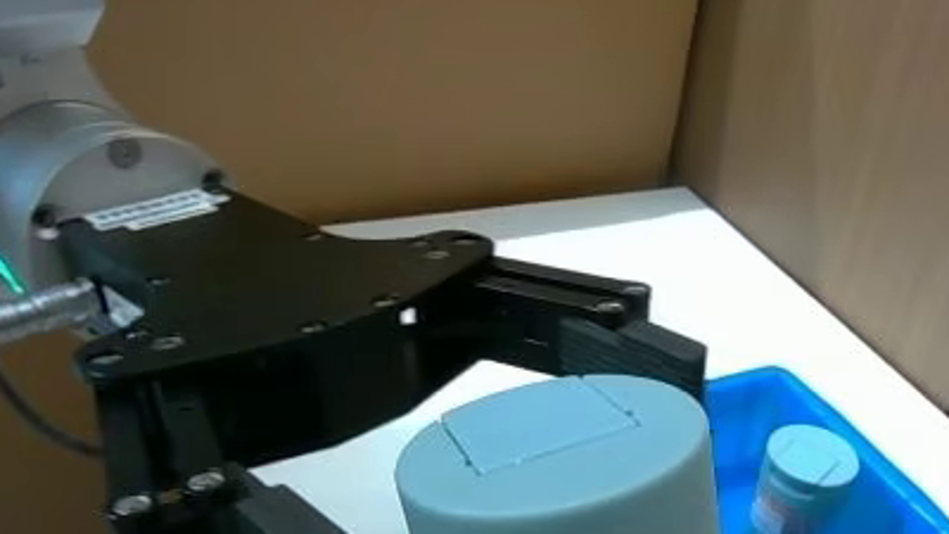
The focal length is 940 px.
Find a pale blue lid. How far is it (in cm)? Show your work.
Pixel: (556, 497)
Edge pixels: (408, 531), (713, 487)
Apparent size = √((713 - 408)² + (531 - 487)²) = 308 px
Actual size ≈ 4.4 cm
Depth = focal length × actual size / apparent size = 940 × 4.4 / 308 = 13.4 cm
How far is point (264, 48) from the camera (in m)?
0.685
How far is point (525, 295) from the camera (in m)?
0.197
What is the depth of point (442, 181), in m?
0.820
